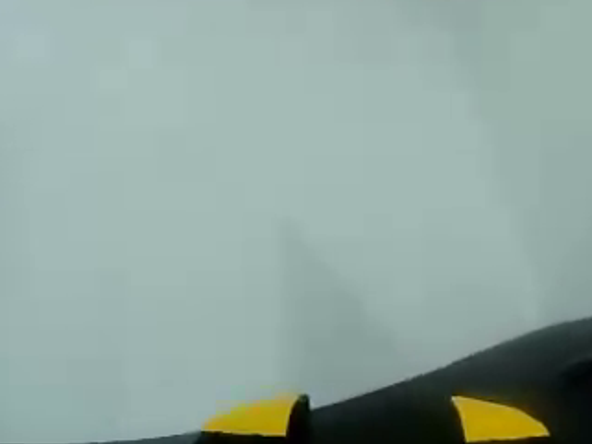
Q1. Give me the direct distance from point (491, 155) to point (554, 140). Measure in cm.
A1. ~19.1 centimeters

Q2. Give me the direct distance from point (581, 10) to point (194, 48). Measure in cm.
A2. ~83.9 centimeters

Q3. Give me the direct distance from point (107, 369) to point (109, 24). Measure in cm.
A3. ~66.5 centimeters

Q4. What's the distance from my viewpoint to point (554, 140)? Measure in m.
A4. ~0.709 meters

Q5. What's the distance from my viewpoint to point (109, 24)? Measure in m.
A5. ~0.698 meters

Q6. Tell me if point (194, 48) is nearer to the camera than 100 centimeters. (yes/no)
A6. yes

